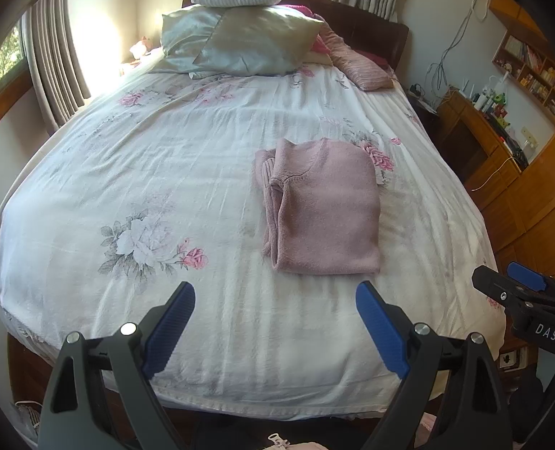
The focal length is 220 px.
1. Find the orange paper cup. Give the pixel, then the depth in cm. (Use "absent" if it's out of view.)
absent
